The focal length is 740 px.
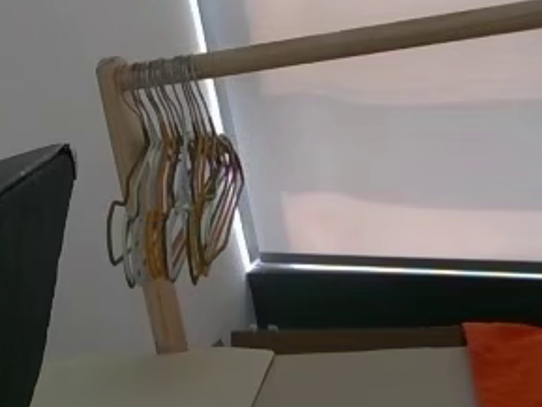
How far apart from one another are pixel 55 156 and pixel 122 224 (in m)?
0.649

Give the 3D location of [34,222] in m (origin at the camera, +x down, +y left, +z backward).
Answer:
(0.002, 0.028, -0.088)

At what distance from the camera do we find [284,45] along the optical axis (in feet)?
2.457

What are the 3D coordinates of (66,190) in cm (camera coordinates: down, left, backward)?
(-0.2, 2.9, -10.3)

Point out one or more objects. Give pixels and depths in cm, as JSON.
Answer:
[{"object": "wooden rod", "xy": [492, 30], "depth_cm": 68.3}]

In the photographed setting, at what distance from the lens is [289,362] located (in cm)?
78.7

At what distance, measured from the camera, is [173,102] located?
777mm

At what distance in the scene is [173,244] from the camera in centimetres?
70.1

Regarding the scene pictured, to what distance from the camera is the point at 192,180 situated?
74.8cm

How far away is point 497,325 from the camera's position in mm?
722

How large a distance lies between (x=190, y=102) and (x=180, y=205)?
0.116 m

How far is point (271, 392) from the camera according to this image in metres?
0.734

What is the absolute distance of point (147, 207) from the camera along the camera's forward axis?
73.1cm
